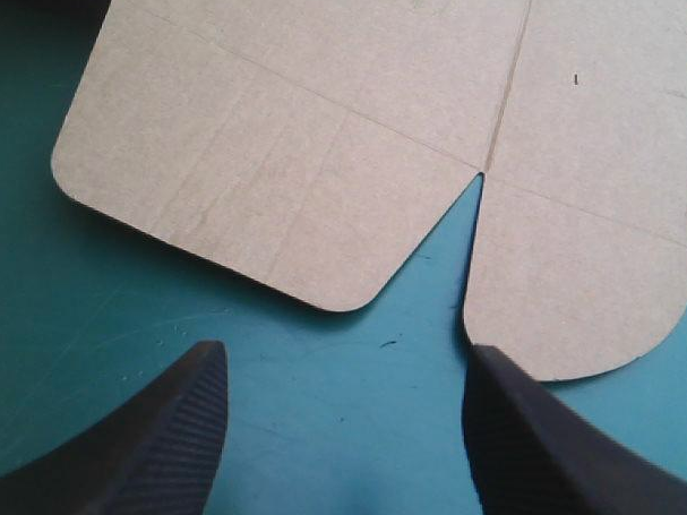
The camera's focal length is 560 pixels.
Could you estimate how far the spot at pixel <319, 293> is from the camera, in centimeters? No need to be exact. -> 20 cm or so.
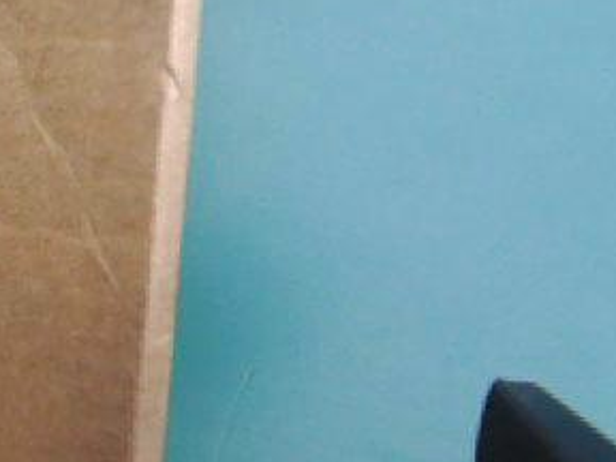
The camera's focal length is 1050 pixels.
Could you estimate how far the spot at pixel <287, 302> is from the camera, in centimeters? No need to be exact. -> 25 cm or so.
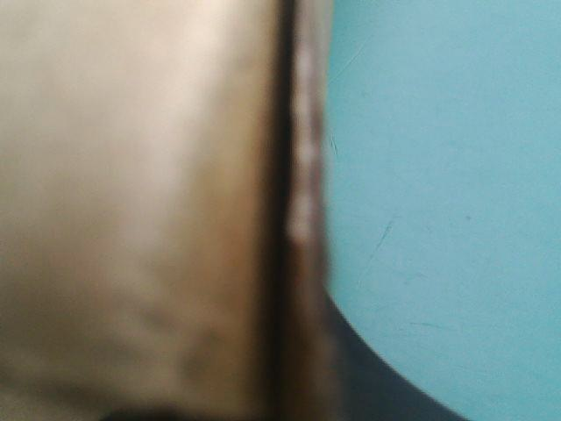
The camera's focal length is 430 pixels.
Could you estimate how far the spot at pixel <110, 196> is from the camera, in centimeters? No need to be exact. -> 23 cm or so.
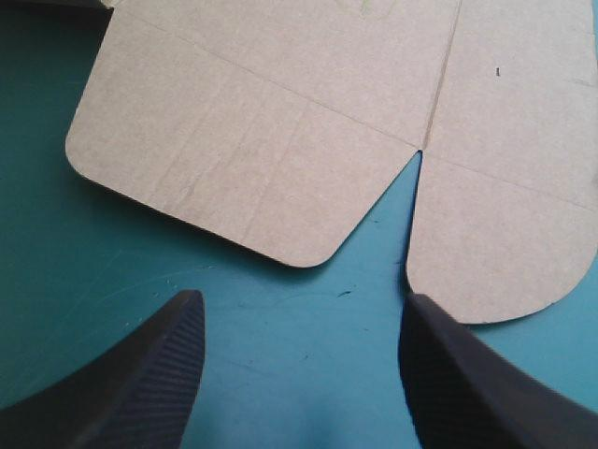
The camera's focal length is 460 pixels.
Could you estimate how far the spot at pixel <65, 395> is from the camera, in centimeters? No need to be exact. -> 7 cm or so.
